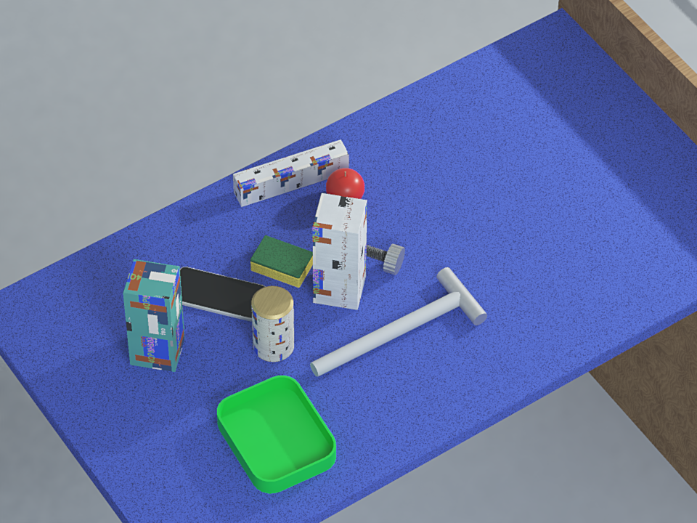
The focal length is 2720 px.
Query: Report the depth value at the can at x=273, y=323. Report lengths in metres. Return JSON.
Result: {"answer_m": 4.27}
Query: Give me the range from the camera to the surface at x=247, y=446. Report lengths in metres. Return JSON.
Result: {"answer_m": 4.25}
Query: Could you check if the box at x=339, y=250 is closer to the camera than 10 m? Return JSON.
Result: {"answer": true}
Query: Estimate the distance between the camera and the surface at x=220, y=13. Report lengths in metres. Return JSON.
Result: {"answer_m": 6.04}
